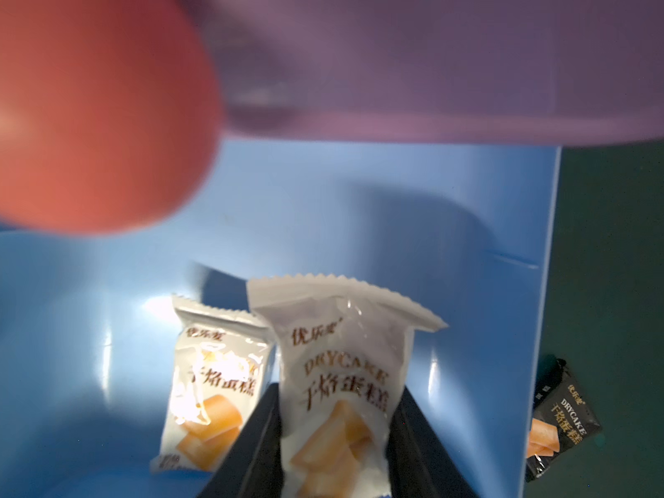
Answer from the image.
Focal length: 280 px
Operator: Estimate the true distance between the white cookie packet at (337, 367) and pixel (347, 472). (in inches) Roughly is fine.
Robot: 1
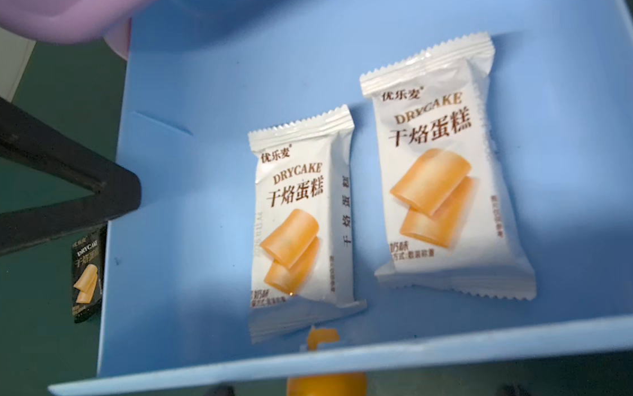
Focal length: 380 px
Operator: Estimate the true distance between pixel (176, 272) and pixel (246, 71). (in inches) Roughly is fine.
Robot: 4
